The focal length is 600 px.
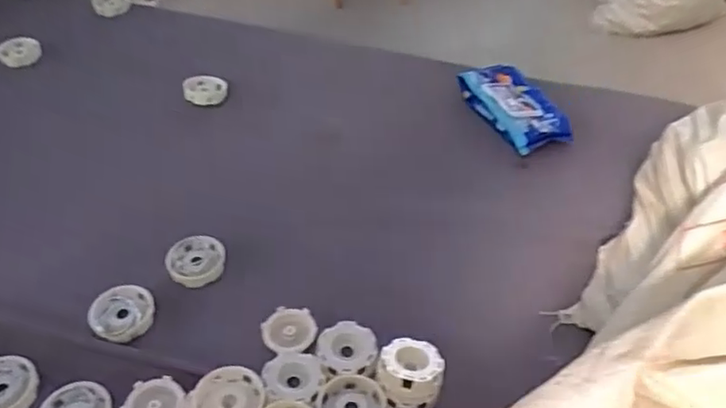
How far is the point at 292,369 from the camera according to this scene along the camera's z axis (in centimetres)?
58.7

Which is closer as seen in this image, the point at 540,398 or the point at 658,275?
the point at 540,398

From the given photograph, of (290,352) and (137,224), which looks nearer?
(290,352)

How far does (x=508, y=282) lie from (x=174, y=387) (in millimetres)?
418

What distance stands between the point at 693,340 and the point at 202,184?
0.773m

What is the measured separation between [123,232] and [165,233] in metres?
0.077

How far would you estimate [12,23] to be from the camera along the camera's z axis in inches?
37.88

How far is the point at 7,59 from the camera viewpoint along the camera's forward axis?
0.955 m

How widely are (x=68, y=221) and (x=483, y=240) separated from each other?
2.325 ft

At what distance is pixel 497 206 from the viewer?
0.776 metres

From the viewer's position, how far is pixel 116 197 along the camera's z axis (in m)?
1.007

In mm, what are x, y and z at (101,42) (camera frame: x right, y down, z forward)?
(-449, -277, 1028)

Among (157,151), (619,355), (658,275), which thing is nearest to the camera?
(619,355)

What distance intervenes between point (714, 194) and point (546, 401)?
0.728ft

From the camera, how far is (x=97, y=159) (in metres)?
0.991

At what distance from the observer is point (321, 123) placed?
925 mm

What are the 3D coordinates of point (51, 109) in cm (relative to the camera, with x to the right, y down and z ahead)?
(-50.3, -15.2, 96.7)

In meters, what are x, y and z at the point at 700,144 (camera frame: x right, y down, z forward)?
(0.287, -0.050, 0.510)

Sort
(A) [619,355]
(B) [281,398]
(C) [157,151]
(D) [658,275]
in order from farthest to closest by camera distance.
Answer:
(C) [157,151] > (B) [281,398] > (D) [658,275] > (A) [619,355]

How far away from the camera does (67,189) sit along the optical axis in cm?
101.6

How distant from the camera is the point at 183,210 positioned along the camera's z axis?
99.0 cm

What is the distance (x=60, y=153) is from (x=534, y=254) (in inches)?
30.33

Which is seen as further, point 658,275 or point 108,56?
point 108,56
